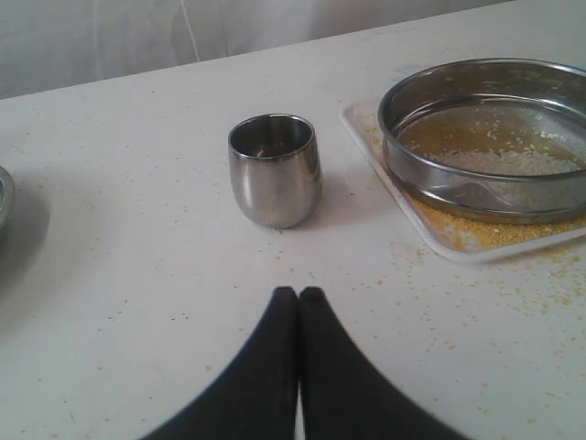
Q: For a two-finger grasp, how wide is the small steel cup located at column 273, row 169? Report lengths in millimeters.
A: About 69mm across.
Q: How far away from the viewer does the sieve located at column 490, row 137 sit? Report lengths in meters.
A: I'd say 0.441m.
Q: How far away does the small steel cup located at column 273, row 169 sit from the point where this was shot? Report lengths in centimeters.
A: I'd say 32.1cm.
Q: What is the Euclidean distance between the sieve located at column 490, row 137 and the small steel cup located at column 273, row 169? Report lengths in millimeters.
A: Somewhere around 241mm.
